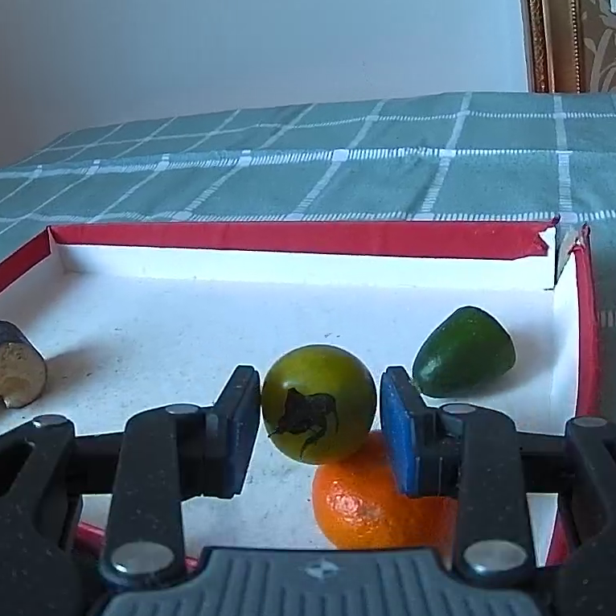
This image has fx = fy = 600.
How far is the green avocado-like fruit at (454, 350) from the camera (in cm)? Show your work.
True size ≈ 2.8 cm
Endpoints: (436, 329), (483, 384)
Size in the image = √((483 − 436)² + (384 − 329)²) = 72 px
Distance from the camera = focal length × true size ÷ size in the image = 600 × 2.8 ÷ 72 = 23.3 cm
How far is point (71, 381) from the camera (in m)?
0.27
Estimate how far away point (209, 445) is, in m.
0.09
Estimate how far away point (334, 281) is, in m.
0.31
